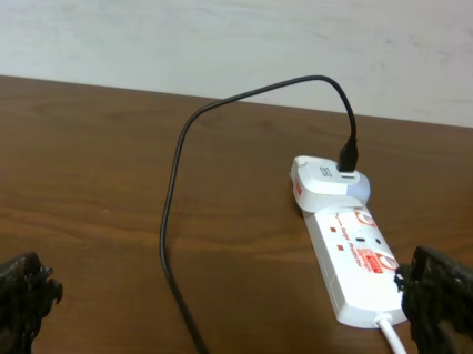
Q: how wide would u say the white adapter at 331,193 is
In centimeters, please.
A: 6.2
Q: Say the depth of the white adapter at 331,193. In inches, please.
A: 13.3
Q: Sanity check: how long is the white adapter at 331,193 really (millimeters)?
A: 156
